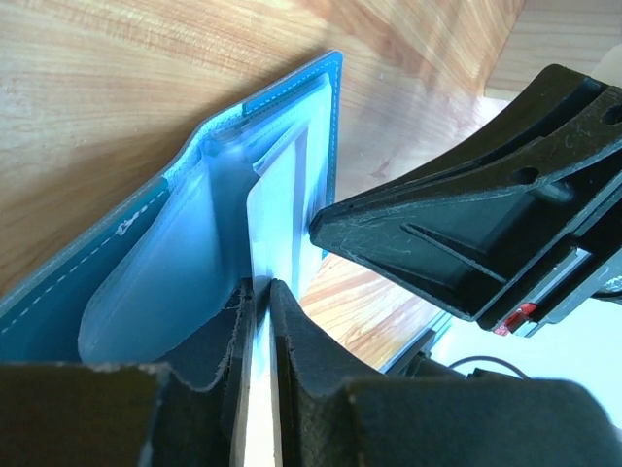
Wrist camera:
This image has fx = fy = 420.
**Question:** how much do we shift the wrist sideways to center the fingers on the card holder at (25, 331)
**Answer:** Left 53 mm.

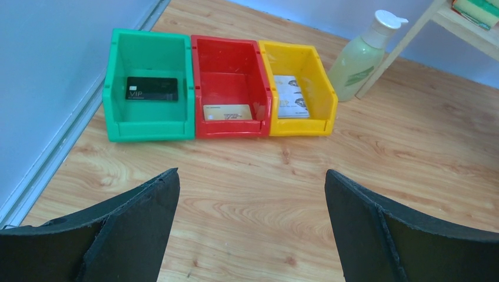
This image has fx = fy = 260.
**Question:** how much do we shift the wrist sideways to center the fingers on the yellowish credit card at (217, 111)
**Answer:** Left 65 mm.

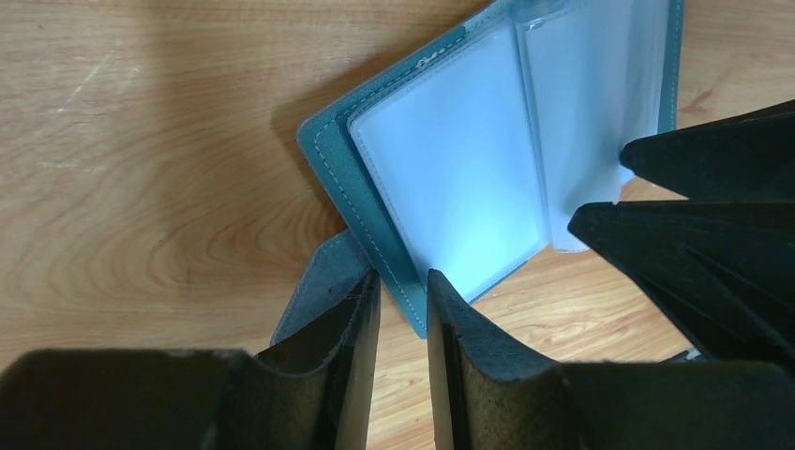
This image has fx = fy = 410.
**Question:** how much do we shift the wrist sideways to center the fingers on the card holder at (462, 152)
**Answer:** Right 20 mm.

